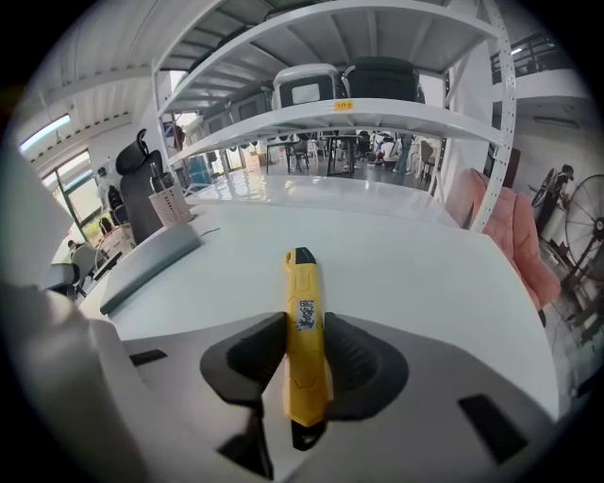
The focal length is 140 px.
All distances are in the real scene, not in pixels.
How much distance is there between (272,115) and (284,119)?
5.8 cm

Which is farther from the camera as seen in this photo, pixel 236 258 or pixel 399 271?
pixel 236 258

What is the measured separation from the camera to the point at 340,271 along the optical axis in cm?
16.0

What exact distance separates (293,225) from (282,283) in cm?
11.8

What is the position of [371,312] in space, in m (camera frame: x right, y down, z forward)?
(0.062, 0.063, 0.119)

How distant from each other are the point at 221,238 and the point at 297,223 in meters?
0.140

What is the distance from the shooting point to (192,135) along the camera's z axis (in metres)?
0.809

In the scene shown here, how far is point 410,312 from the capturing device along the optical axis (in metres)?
0.112

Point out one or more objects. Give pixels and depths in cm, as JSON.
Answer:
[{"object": "yellow utility knife", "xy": [304, 330], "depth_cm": 9.9}]

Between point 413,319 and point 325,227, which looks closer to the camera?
point 413,319

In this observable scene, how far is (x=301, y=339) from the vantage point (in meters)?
0.096

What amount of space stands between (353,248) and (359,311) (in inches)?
3.55

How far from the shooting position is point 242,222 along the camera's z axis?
271 millimetres

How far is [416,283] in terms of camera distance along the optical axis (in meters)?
0.136

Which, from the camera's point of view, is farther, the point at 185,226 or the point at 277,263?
the point at 185,226

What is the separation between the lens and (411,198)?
763 millimetres

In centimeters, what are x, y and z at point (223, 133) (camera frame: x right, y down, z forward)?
(-40.5, -55.8, 55.0)

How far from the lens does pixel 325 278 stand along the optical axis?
0.502 ft
